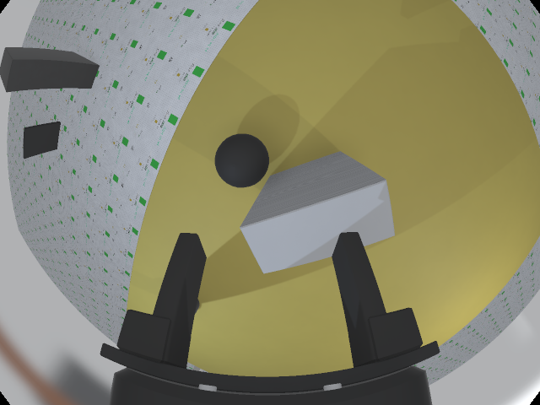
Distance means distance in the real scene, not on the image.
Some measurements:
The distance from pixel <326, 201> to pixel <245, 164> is 0.118m.
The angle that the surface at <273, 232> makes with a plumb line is 90°.
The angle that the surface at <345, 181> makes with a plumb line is 0°.
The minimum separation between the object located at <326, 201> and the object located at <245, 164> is 0.007m.
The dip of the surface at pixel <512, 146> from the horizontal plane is 0°.
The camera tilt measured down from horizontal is 68°.
